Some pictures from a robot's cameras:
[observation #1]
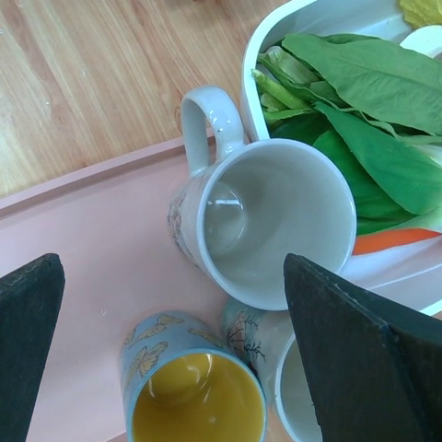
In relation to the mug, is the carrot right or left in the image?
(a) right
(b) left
(a)
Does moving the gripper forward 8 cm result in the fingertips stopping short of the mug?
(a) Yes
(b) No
(a)
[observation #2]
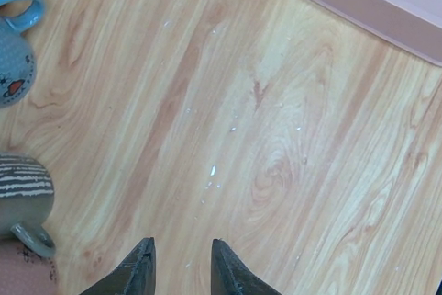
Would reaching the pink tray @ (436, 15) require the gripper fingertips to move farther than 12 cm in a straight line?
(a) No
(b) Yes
(b)
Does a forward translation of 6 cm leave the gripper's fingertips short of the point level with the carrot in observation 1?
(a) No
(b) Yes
(b)
